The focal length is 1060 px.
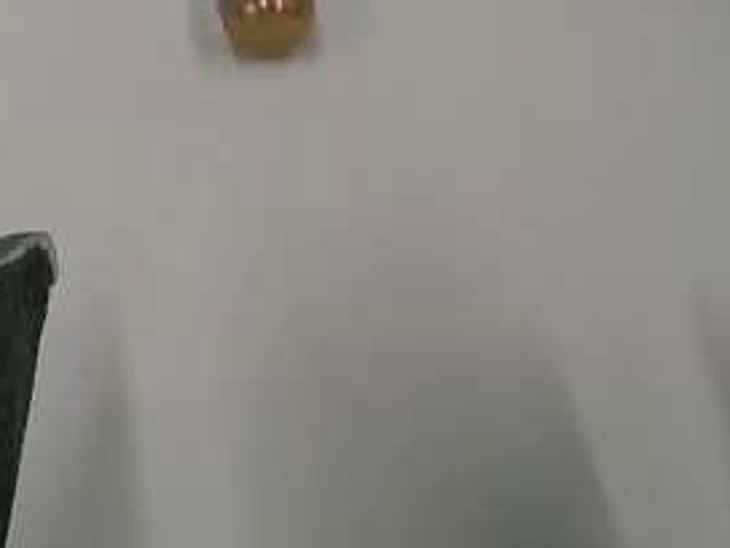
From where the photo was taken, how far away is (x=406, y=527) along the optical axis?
12.9 centimetres

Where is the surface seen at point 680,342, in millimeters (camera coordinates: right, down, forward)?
(41, 9, 141)

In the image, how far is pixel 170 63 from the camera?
0.510 ft

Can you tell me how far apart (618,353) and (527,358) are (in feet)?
0.039

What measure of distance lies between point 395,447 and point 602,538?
26mm

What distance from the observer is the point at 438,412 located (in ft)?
0.441

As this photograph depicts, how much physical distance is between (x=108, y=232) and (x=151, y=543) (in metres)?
0.042

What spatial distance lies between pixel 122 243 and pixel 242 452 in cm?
3.3

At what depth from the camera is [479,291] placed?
14.2cm

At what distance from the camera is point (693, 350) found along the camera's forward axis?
140 mm

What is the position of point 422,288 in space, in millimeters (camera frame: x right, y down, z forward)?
(8, 2, 142)

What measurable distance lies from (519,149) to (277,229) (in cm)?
3.7

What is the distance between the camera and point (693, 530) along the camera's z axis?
130 mm

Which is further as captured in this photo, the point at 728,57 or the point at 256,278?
the point at 728,57

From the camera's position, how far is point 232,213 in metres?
0.145

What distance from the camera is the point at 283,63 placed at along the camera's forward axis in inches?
6.15

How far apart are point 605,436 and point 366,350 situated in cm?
3.1

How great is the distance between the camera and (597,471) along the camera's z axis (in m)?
0.133

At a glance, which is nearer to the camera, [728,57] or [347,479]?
[347,479]

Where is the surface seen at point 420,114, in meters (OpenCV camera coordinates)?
(0.008, -0.023, 0.154)

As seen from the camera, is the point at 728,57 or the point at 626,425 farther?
the point at 728,57
